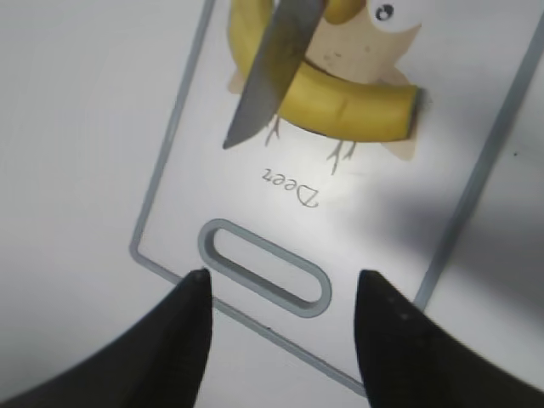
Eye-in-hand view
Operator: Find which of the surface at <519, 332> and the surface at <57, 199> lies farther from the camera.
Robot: surface at <57, 199>
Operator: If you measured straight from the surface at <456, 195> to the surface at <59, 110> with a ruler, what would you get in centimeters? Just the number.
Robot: 33.5
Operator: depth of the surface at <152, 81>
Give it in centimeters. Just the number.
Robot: 34.1
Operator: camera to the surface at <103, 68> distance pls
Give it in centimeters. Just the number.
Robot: 35.8
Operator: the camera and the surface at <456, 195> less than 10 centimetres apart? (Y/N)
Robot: N
